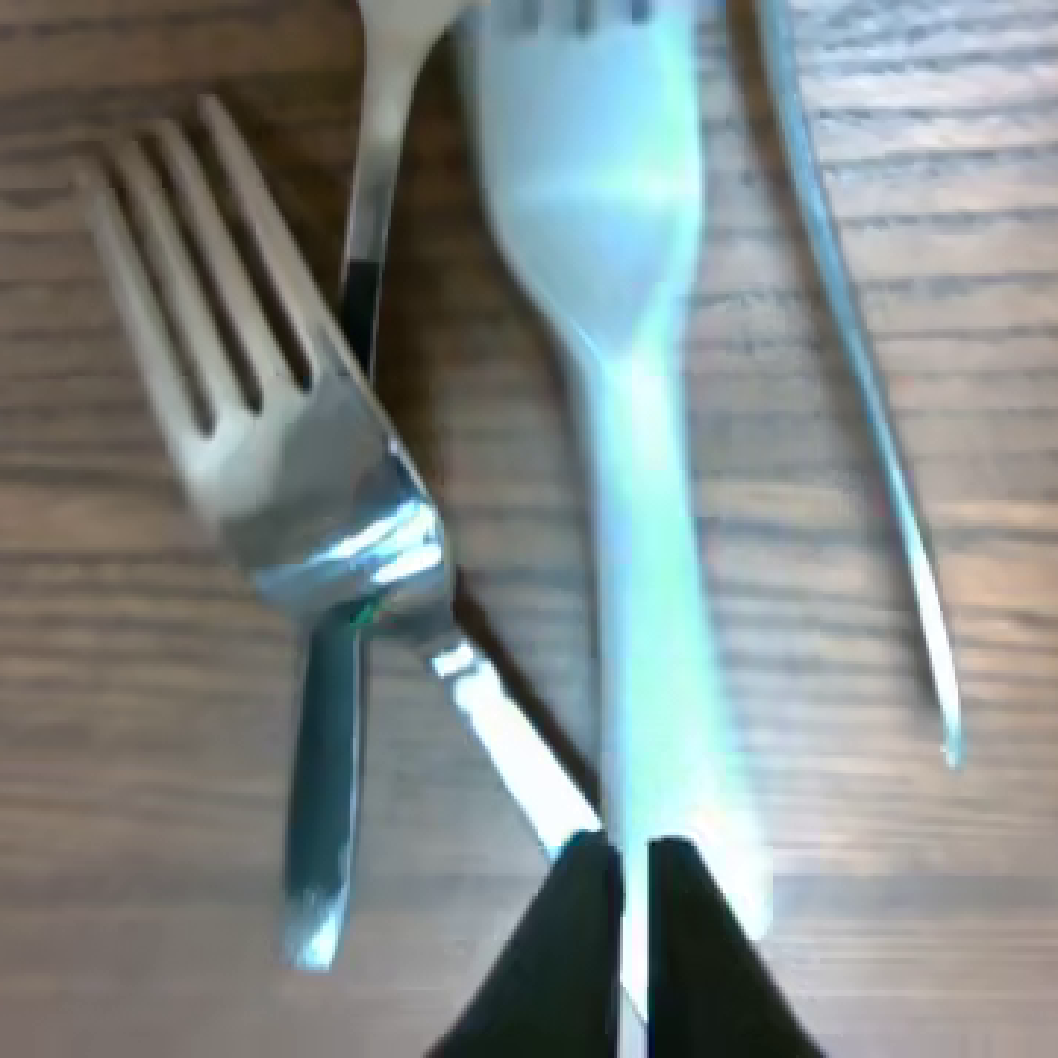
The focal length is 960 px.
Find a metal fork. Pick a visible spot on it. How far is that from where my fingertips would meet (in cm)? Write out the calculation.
Where the fingertips would meet: pixel (624, 869), depth ≈ 9.5 cm
Metal fork: pixel (295, 468), depth ≈ 10.9 cm
Forward = object depth − fingertip depth = 10.9 − 9.5 = 1.4 cm
Right of the fingertips ≈ -3.8 cm
Down from the fingertips ≈ -4.1 cm
Total distance = √(forward² + right² + down²) = √(1.4² + (-3.8)² + (-4.1)²) = 5.8 cm
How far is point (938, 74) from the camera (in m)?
0.11
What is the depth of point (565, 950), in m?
0.07
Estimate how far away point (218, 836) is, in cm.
15.5
